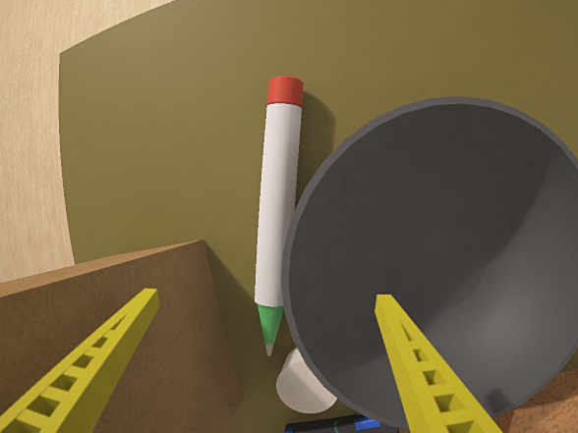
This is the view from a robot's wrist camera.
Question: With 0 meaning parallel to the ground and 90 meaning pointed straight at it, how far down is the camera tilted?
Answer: 79°

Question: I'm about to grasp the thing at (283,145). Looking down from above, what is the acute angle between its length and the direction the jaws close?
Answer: 87°

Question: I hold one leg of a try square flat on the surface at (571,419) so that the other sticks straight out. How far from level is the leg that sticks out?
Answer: 90°

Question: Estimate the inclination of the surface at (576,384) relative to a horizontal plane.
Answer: 90°

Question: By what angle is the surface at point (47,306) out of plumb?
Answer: 0°

